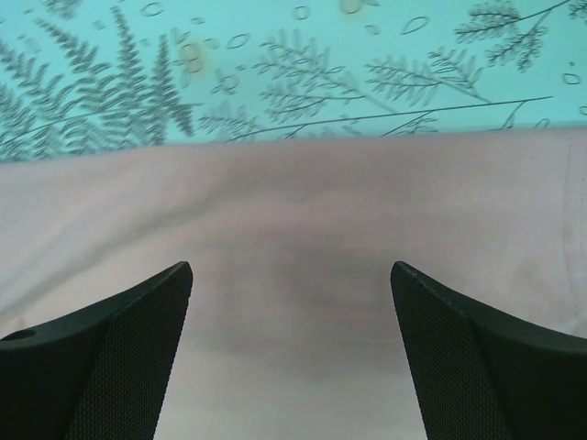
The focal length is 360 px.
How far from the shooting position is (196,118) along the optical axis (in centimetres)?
17.8

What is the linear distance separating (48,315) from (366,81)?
0.227 m

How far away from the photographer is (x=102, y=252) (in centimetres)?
20.3

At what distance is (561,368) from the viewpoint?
0.178 feet

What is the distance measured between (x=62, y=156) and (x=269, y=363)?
161 mm

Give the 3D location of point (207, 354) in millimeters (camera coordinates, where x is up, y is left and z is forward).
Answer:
(-75, 49, 206)

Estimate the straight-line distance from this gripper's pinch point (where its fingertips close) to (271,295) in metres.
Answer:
0.048

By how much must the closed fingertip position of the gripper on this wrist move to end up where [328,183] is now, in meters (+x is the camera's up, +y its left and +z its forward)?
(0.039, -0.018, 0.025)

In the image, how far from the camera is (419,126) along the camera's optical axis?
0.533 feet

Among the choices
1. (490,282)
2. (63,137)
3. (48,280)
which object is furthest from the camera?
(48,280)

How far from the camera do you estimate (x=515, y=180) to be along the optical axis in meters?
0.160

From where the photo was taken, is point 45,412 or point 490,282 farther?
point 490,282

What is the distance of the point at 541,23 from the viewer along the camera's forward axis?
0.147 meters

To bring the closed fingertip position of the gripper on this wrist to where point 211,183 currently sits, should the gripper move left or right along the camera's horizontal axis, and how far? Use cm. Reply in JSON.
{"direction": "left", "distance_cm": 4.1}

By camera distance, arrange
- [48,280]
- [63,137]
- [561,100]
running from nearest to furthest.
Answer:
[561,100] < [63,137] < [48,280]

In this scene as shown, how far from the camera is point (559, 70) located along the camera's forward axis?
14.9 cm

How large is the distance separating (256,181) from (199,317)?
0.084 meters

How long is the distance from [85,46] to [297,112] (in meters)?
0.113

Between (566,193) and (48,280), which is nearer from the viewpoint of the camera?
(566,193)

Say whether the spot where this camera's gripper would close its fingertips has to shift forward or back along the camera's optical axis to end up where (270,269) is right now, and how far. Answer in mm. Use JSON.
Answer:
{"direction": "forward", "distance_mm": 40}

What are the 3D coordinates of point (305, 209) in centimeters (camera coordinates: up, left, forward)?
(0.7, -0.6, 17.9)

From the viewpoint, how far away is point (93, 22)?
0.176 metres

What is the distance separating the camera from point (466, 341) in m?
0.085

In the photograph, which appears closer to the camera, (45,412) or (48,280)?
(45,412)

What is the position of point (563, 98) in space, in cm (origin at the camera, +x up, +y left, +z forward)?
(5.3, -11.4, 15.1)

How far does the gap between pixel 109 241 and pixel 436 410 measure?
18.0 cm

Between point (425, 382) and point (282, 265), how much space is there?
0.093 m
